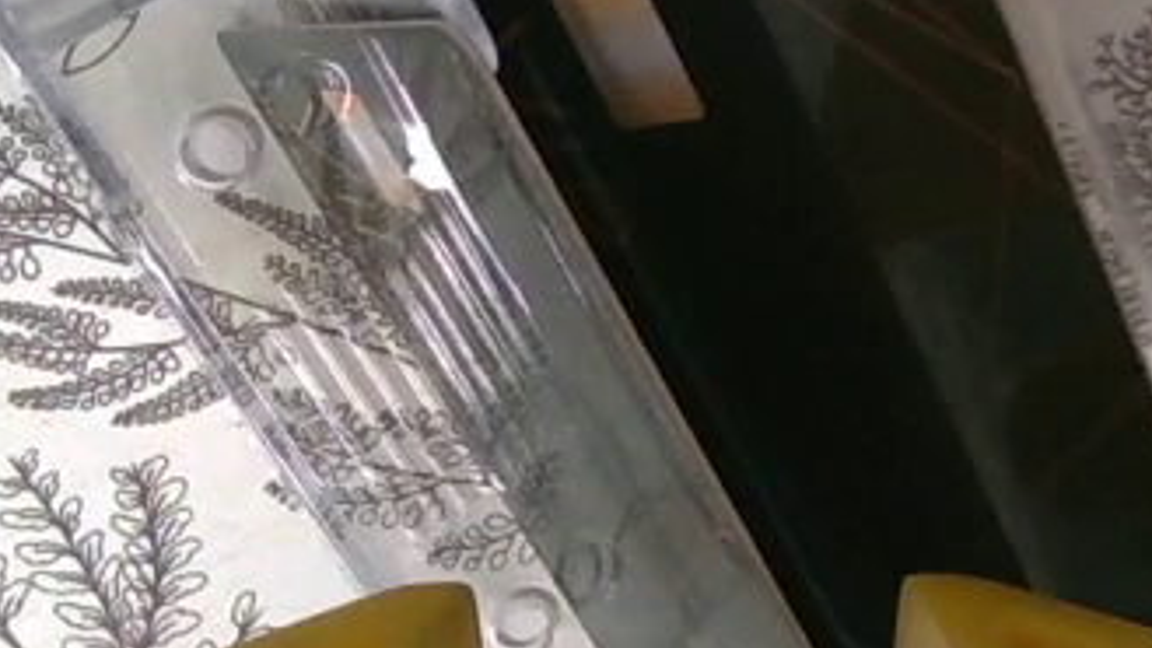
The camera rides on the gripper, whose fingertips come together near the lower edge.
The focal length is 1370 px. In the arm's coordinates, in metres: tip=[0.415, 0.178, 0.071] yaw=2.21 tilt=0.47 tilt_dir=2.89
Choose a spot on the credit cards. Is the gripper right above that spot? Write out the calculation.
Credit cards: pixel (838, 295)
Spot straight below the gripper: (499, 402)
Error right in the image ≈ 0.010 m
Error up in the image ≈ 0.024 m
Image right, in the arm's axes = (cos(yaw), sin(yaw)) = (cos(2.21), sin(2.21)) = (-0.597, 0.803)
Image up, in the arm's axes = (-sin(yaw), cos(yaw)) = (-0.803, -0.597)
Move = error right × image right + error up × image up = 0.010 × (-0.597, 0.803) + 0.024 × (-0.803, -0.597) = (-0.025, -0.006) m
Goal = tip + move = (0.415, 0.178) + (-0.025, -0.006) = (0.390, 0.172) m
Length of the move = √((-0.025)² + (-0.006)²) = 0.026 m
Lined up (within 0.02 m)? 0.026 ≥ 0.02, so no
